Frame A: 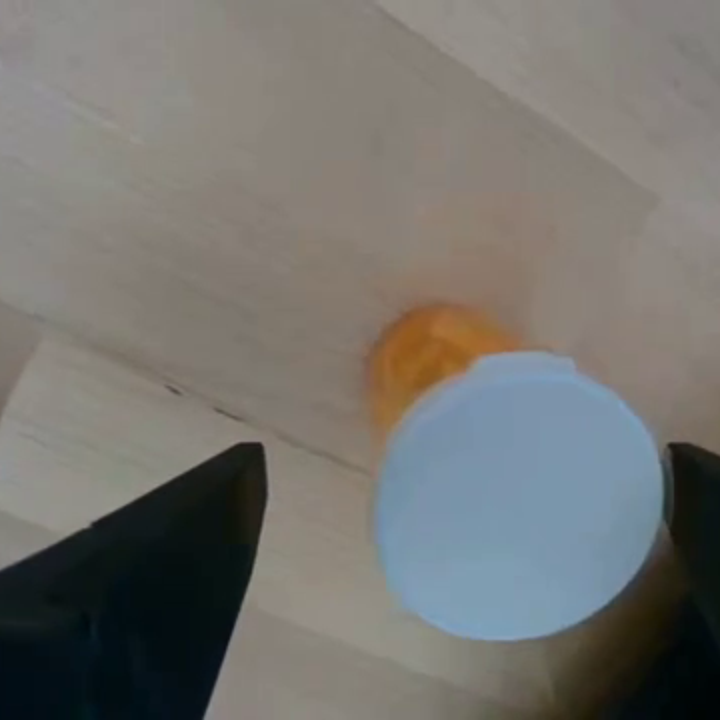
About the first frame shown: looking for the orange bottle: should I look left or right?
right

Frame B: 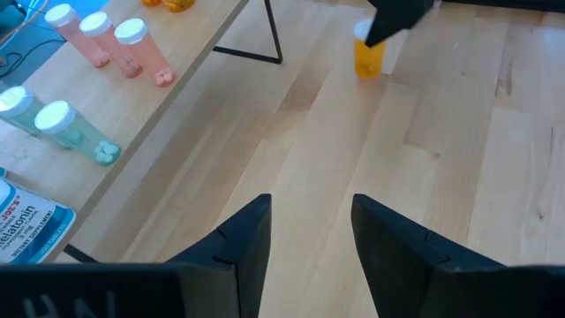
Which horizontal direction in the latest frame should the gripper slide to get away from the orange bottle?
left

